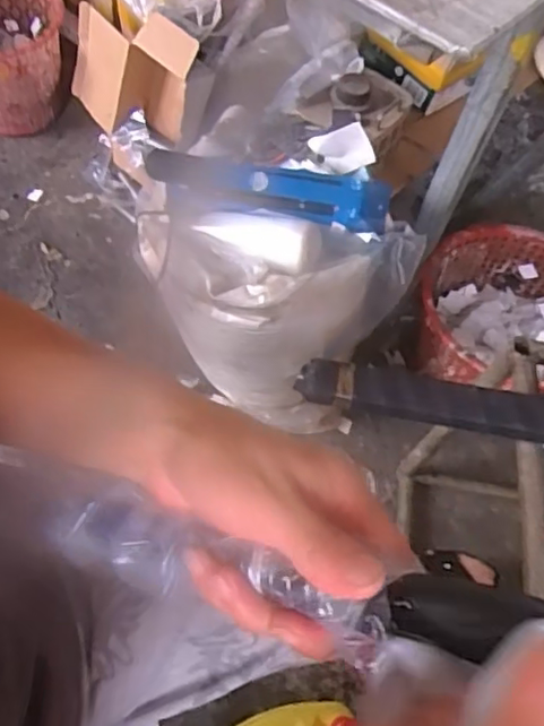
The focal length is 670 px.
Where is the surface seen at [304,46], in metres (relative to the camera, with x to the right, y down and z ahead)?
(0.063, -0.600, 1.223)

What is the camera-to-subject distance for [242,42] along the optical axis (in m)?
1.244

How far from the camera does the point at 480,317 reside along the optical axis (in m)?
1.126

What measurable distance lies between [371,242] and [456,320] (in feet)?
1.114

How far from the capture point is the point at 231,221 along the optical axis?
87.0cm

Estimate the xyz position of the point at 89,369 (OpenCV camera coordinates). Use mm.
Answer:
(-91, 3, 329)

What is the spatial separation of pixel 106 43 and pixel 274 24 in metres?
0.323

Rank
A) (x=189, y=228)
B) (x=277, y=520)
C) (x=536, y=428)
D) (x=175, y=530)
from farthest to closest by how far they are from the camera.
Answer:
(x=189, y=228) → (x=536, y=428) → (x=175, y=530) → (x=277, y=520)

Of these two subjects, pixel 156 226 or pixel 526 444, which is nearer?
pixel 526 444

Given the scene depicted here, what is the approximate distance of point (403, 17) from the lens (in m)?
0.502

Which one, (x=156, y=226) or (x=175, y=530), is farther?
(x=156, y=226)

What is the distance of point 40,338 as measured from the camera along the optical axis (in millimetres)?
341

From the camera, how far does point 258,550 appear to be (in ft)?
0.944

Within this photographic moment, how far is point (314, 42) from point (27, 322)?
1078 mm

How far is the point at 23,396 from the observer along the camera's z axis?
33.7 cm

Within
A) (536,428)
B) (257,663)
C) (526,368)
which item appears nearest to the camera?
(257,663)

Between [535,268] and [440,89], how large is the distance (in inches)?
16.48

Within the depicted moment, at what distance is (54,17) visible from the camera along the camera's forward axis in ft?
4.196

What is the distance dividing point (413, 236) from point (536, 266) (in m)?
0.340

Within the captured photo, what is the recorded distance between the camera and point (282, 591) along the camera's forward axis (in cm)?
27.9

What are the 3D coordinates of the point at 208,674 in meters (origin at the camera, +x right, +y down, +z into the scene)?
(-0.053, 0.249, 0.573)

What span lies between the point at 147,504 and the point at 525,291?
1.003 metres

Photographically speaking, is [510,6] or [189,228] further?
[189,228]
